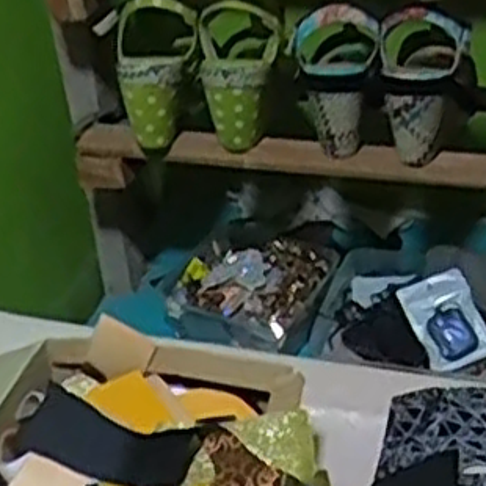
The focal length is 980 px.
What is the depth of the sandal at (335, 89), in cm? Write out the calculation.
Opposite edges: (356, 4), (327, 156)
Physical span ≈ 14.0 cm
Span in the image = √((356 - 327)² + (156 - 4)²) = 155 px
Distance = focal length × physical span / span in the image = 980 × 14.0 / 155 = 88.5 cm
